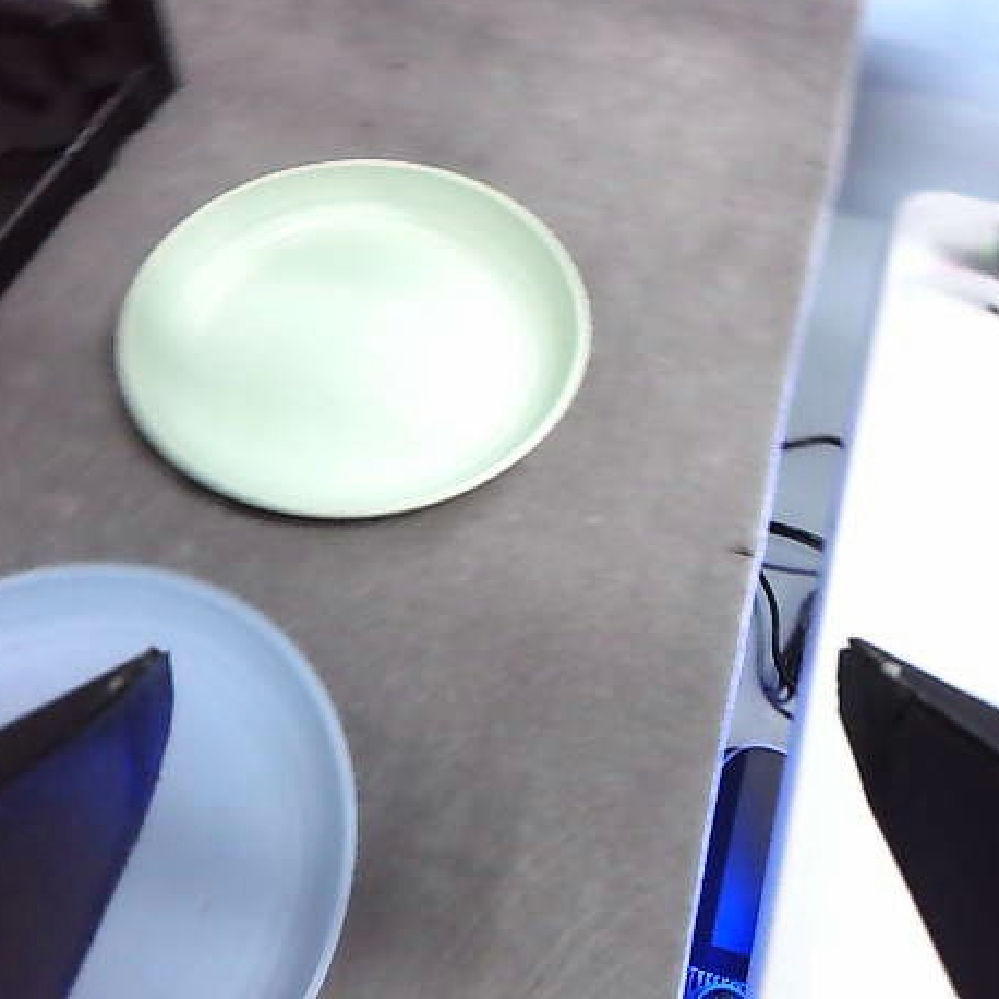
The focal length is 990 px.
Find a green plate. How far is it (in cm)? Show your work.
Pixel: (354, 334)
Edge pixels: (116, 340), (590, 340)
Size in pixels = 590 − 116 = 474 px
Physical size ≈ 20.5 cm
Depth = focal length × physical size ÷ size in pixels = 990 × 20.5 ÷ 474 = 42.8 cm
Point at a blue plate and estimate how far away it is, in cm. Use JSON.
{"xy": [241, 803], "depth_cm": 33.9}
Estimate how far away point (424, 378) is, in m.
0.44
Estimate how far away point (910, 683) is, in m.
0.12
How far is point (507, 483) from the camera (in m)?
0.42
